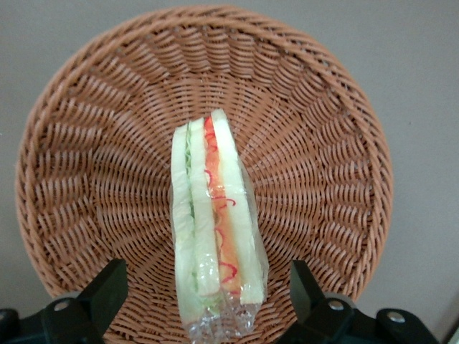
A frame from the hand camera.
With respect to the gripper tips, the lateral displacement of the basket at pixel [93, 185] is 11.5 cm to the left.
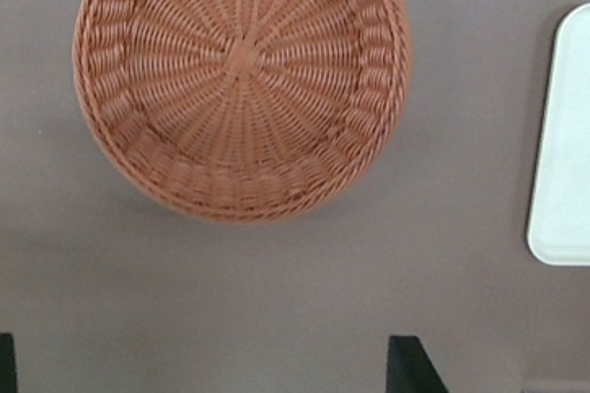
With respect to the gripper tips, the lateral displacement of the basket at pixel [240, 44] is 0.2 cm to the right.
